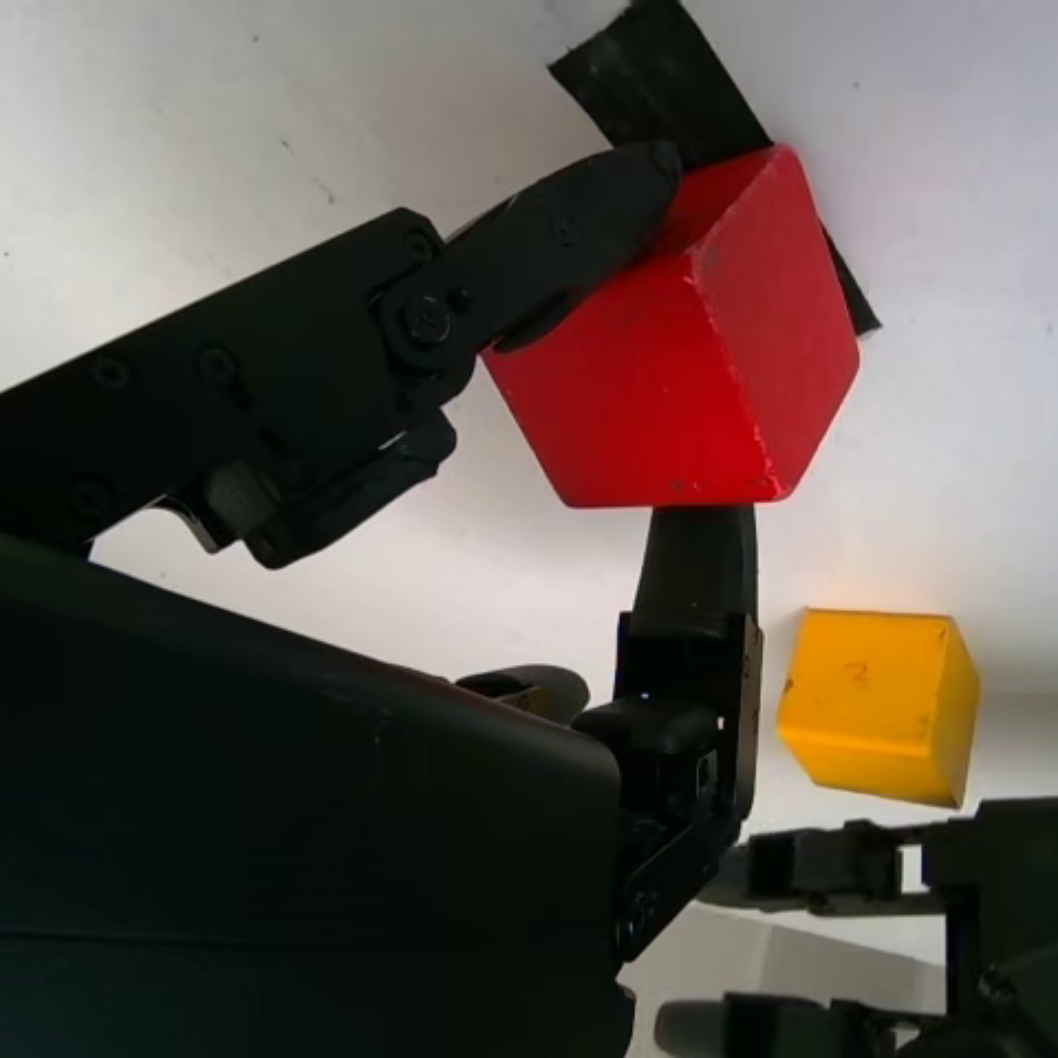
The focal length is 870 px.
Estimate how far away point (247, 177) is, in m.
0.223
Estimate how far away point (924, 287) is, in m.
0.177
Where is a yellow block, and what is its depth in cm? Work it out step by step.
Location: (876, 717)
Edges: (785, 685), (974, 716)
Span in the image = √((974 - 785)² + (716 - 685)²) = 192 px
True span ≈ 6.3 cm
Depth = focal length · true span / span in the image = 870 · 6.3 / 192 = 28.5 cm
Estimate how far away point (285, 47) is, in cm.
18.4
